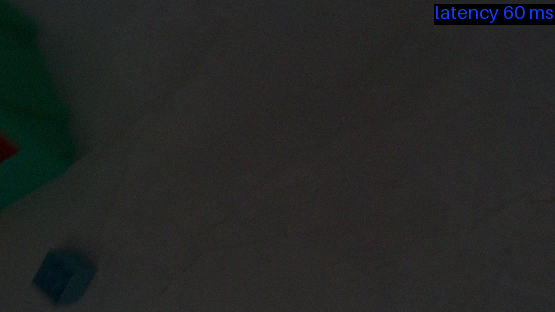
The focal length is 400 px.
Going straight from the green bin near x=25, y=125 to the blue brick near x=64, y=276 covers 11.4 cm.
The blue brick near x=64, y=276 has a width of 3.8 cm.
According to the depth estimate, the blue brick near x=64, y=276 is 29.8 cm from the camera.
